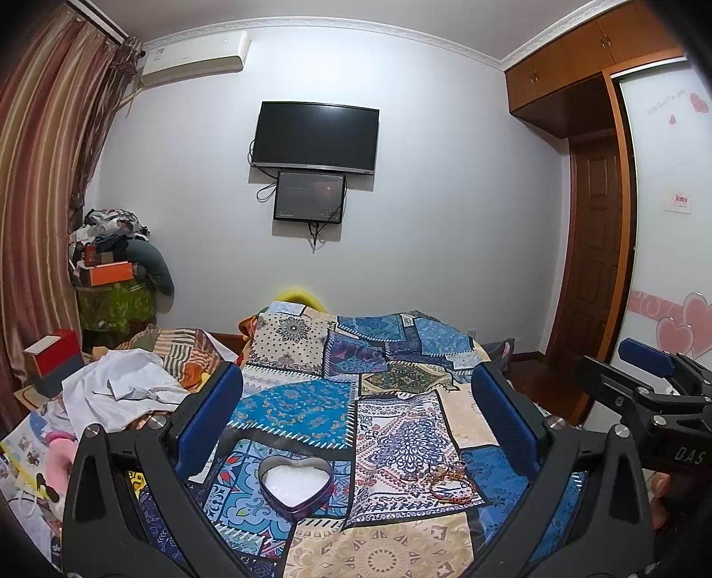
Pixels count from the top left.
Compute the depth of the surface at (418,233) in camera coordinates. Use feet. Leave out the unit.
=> 5.5
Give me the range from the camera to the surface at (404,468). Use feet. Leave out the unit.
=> 1.0
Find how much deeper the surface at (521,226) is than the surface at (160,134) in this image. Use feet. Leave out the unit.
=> 1.6
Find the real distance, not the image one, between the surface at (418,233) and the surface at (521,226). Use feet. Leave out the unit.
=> 2.9
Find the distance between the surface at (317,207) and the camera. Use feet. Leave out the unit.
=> 4.9
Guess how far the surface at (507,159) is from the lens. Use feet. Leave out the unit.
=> 5.5
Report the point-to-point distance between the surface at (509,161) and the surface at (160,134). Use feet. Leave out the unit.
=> 8.3
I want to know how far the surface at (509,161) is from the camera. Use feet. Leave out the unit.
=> 5.5
